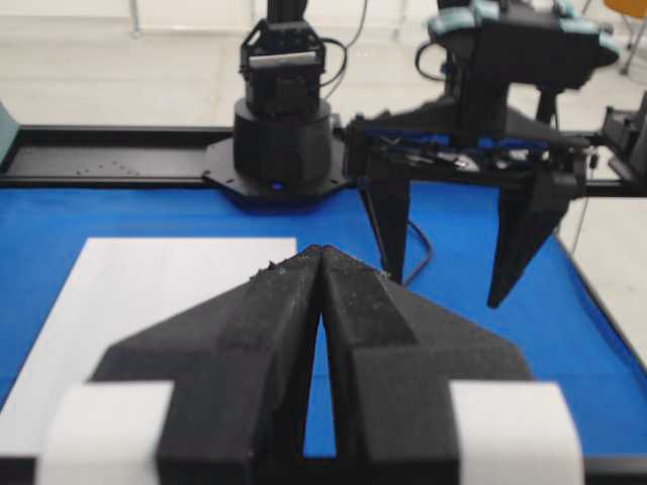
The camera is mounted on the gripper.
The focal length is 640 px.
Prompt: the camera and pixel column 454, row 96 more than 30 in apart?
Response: no

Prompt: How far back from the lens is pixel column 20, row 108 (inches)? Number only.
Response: 105.6

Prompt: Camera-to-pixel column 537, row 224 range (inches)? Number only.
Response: 15.3

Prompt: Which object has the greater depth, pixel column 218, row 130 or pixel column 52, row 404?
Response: pixel column 218, row 130

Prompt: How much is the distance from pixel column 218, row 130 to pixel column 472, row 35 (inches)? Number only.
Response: 23.0

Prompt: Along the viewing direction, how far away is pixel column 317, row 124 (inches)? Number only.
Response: 29.3

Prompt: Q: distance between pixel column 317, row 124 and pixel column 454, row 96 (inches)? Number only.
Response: 14.1

